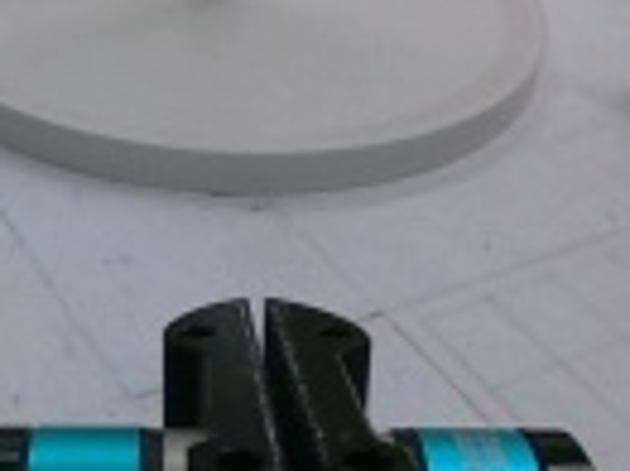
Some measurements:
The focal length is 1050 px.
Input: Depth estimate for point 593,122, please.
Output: 0.325 meters.
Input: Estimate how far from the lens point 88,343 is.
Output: 0.221 meters.
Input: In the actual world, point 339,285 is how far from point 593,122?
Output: 0.116 meters.
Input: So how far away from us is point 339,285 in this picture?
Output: 0.248 meters.
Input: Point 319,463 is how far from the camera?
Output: 0.079 meters.
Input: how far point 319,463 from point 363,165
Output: 0.205 meters.
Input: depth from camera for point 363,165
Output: 0.280 meters.
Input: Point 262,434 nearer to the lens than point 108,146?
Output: Yes.
